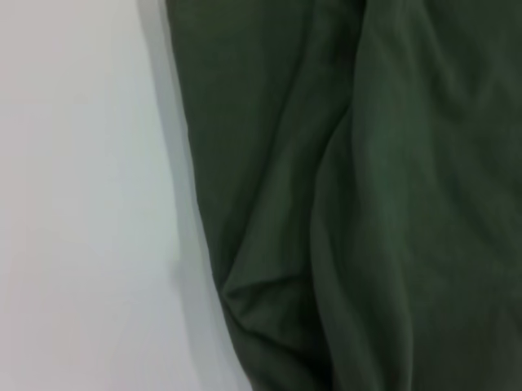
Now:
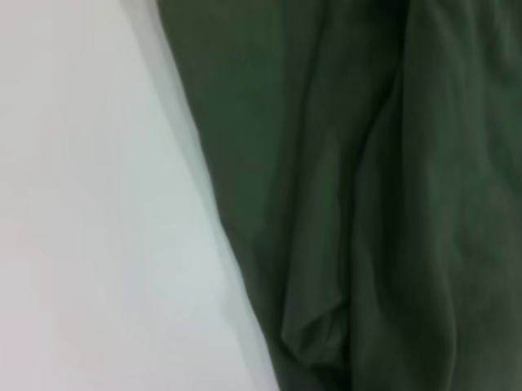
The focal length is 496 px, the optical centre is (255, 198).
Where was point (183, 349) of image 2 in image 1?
out of view
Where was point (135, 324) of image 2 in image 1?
out of view
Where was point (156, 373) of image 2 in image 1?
out of view
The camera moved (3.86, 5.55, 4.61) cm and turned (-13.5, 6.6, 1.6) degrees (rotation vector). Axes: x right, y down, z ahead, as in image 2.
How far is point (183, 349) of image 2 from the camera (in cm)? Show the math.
Match in image 1: out of view, so can't triangulate
Depth ≈ 18.2 cm
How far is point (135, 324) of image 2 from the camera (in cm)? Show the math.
Match in image 1: out of view, so can't triangulate
Depth ≈ 17.7 cm
